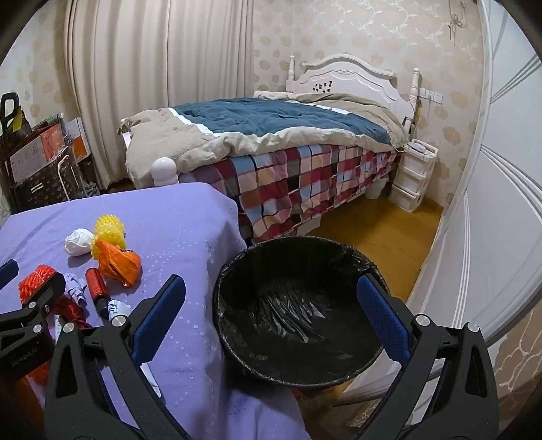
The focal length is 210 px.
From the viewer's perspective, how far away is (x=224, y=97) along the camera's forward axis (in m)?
2.049

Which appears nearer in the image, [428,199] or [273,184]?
[273,184]

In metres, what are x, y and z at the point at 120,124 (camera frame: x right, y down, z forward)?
(-1.386, -0.858, 1.390)

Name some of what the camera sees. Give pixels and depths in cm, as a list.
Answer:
- black-lined bin (298, 305): 39.8 cm

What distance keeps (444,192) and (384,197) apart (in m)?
0.651

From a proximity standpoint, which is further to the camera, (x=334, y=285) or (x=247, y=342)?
(x=334, y=285)

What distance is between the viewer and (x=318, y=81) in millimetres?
1963

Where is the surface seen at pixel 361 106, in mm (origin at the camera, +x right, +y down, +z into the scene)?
(753, -938, 1449)

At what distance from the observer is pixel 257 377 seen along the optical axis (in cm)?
18.7

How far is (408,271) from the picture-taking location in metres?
1.011

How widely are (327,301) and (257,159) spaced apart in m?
0.437

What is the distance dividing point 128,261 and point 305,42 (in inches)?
110.99

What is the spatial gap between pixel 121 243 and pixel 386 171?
170.2cm

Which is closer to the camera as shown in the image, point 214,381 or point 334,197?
point 214,381

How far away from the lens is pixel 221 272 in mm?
300

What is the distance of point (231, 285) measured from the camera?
318 mm

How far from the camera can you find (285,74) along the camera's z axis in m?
2.209

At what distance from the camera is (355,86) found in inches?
66.33
